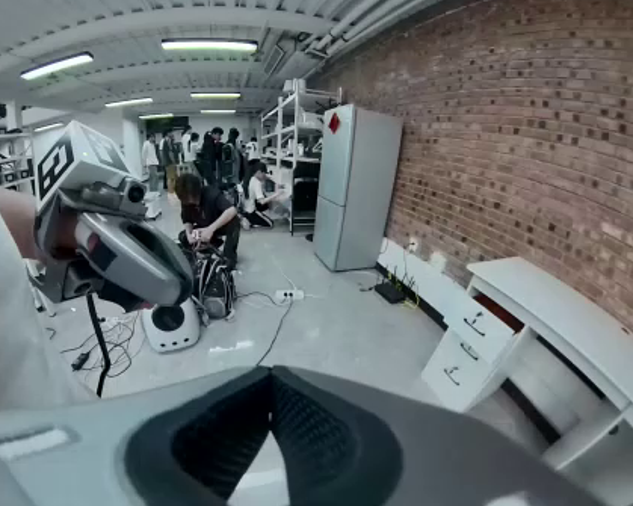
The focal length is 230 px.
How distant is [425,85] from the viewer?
1643 millimetres

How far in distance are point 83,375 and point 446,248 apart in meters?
2.61

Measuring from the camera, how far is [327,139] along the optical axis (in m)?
2.09

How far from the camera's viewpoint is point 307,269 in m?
2.34

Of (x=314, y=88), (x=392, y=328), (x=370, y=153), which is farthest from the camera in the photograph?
(x=314, y=88)

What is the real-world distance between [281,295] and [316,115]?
2.33 meters

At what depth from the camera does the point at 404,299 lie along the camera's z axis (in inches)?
78.72

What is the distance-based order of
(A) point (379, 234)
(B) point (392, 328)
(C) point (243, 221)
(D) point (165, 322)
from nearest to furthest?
(D) point (165, 322)
(B) point (392, 328)
(A) point (379, 234)
(C) point (243, 221)

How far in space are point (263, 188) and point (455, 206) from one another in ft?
8.21

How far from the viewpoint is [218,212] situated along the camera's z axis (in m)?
1.98

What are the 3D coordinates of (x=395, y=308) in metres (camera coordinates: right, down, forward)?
(0.663, 0.462, 1.879)

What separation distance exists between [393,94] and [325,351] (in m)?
2.39

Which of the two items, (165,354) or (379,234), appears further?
(379,234)

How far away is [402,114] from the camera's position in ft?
6.44

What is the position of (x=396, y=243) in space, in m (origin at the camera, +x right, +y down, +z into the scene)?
(0.798, -0.090, 2.266)

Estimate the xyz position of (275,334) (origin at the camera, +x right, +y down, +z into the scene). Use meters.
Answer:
(-0.260, 0.545, 1.445)

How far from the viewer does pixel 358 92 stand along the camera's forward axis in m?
2.53

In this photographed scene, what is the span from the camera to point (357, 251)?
2331 mm

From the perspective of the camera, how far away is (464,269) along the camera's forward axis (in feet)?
5.16

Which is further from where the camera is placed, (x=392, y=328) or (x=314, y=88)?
(x=314, y=88)

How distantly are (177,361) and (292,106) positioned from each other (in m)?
3.41

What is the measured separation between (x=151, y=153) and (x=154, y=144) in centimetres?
24.0
